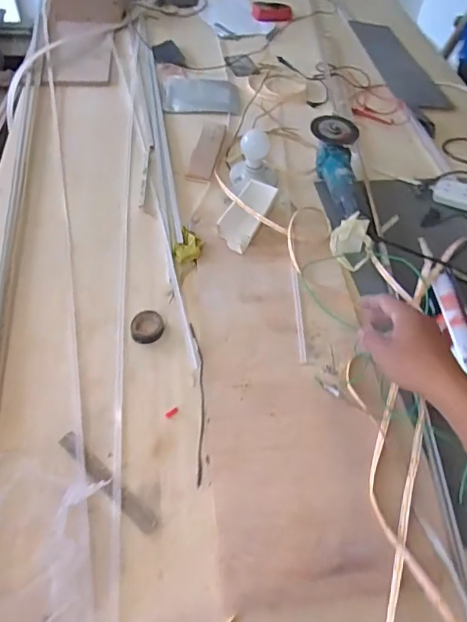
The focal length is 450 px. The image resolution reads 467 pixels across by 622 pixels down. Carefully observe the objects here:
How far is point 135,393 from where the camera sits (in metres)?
0.640

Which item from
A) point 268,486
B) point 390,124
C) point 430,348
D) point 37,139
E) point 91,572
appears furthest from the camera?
point 390,124

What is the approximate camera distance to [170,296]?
2.403ft

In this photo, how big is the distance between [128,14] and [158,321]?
3.530ft

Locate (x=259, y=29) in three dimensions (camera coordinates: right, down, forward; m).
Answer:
(0.075, -0.817, 1.309)

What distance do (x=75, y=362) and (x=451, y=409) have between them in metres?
0.498

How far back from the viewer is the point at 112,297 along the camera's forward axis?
736mm

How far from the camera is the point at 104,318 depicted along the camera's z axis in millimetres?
709

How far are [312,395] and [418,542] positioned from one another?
216 millimetres

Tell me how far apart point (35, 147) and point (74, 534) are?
765mm

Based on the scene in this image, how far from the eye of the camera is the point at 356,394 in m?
0.641

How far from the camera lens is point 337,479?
578mm

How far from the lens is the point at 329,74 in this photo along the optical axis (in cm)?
118.5

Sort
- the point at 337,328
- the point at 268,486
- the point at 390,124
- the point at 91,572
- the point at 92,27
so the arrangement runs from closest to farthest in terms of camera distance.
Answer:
1. the point at 91,572
2. the point at 268,486
3. the point at 337,328
4. the point at 390,124
5. the point at 92,27

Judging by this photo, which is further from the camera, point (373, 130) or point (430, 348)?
point (373, 130)

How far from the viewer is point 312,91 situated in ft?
3.756

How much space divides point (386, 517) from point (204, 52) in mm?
1179

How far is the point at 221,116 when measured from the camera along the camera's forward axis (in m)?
1.040

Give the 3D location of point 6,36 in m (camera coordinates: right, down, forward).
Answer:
(-0.854, -1.032, 1.695)

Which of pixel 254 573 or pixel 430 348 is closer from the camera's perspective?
pixel 430 348

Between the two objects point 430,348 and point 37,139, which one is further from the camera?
point 37,139

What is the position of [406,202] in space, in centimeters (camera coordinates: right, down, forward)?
(35.4, -22.1, 92.2)

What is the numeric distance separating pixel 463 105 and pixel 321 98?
1.150 feet
